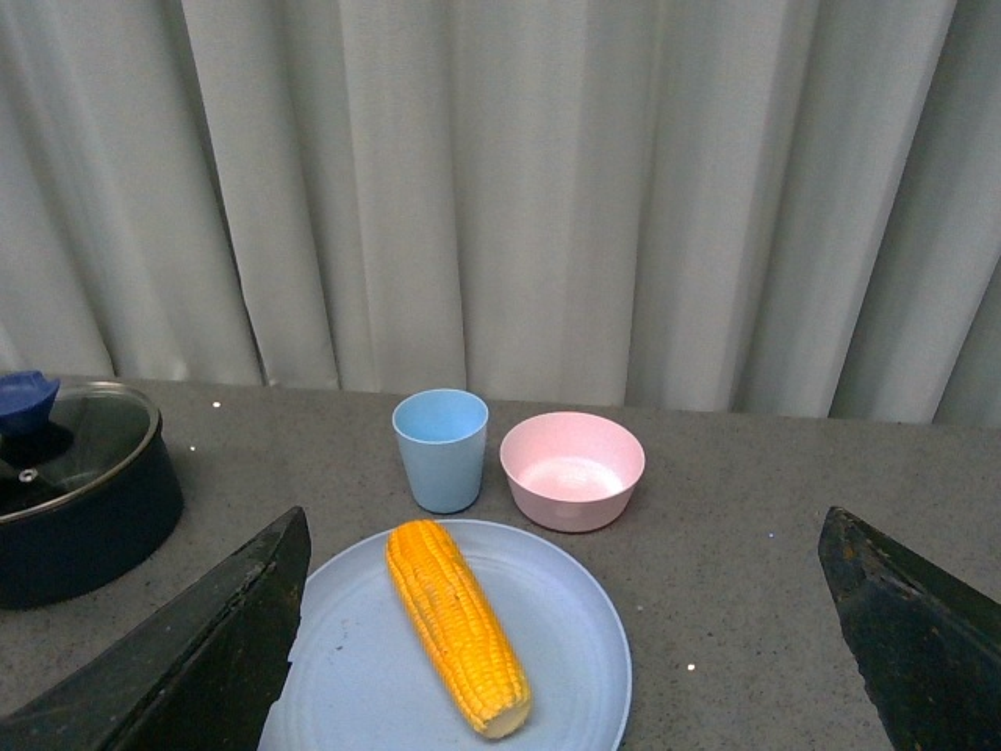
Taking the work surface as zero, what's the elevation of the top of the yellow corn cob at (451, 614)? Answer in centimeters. 5.3
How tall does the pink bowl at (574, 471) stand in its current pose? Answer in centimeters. 4.2
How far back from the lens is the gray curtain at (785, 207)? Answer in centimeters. 59.5
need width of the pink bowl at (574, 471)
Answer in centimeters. 11.5
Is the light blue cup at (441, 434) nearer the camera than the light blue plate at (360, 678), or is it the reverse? light blue plate
